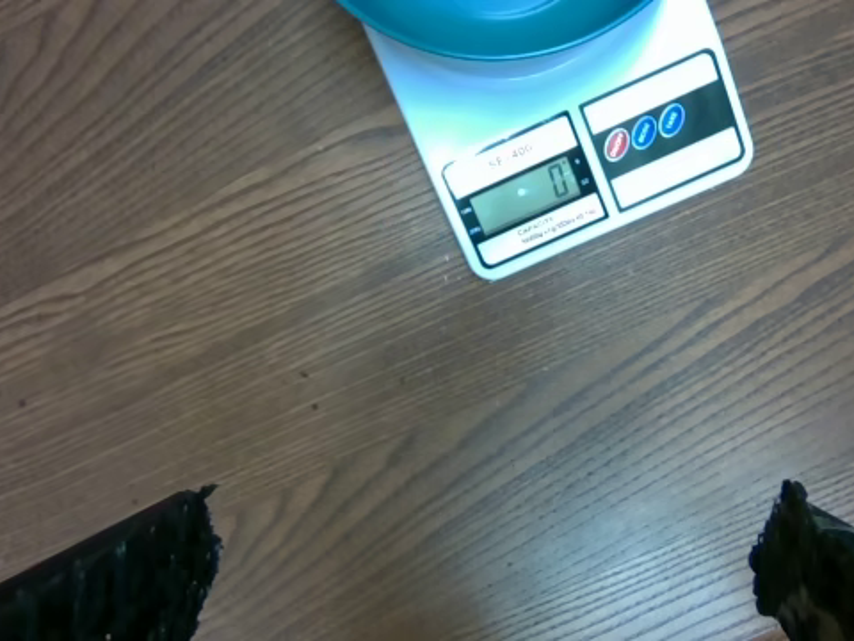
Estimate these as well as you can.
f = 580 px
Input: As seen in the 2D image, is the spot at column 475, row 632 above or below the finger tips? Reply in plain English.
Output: In the 2D image, the spot at column 475, row 632 is below the finger tips.
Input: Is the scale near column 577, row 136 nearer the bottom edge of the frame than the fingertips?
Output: No.
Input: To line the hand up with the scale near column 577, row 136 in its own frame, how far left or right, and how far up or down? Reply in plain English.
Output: In gripper coordinates, pointing the fingers straight at the scale near column 577, row 136 calls for a shift of 39 mm right and 30 mm up.
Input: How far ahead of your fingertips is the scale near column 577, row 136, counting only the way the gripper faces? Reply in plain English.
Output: The forward offset of the scale near column 577, row 136 from the gripper's fingertips along the gripper's axis is 221 mm.
